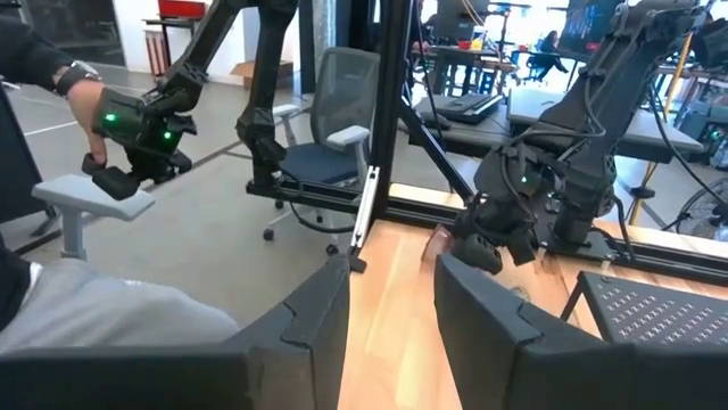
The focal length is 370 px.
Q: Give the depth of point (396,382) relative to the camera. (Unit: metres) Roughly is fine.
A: 0.41 metres
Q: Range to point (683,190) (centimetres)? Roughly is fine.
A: 328 centimetres
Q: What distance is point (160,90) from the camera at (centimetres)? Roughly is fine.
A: 52 centimetres
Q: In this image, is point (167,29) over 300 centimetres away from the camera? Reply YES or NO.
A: YES
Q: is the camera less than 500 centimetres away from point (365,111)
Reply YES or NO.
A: YES
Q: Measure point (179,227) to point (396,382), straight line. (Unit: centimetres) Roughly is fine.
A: 214 centimetres
